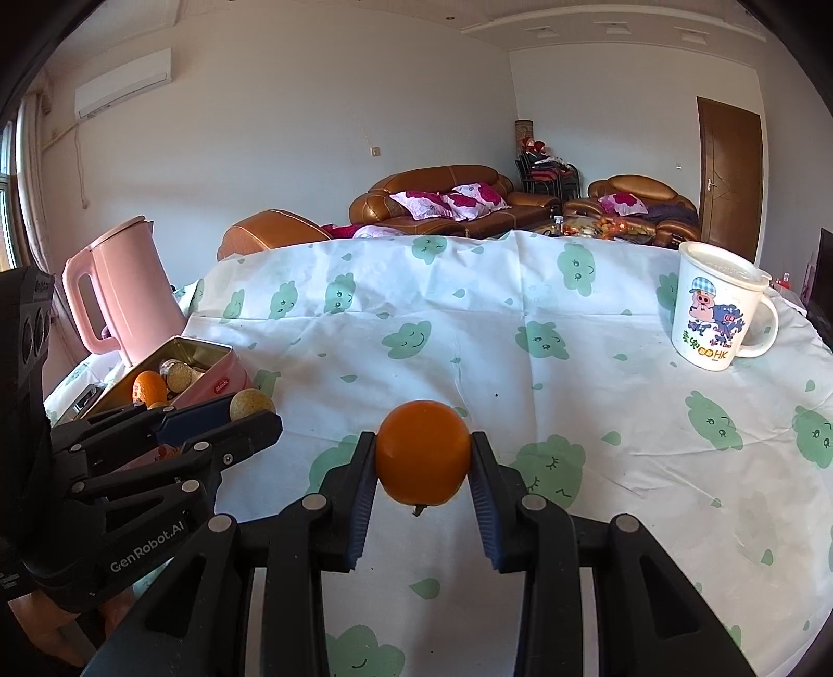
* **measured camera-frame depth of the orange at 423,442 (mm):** 103
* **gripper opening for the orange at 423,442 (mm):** 32
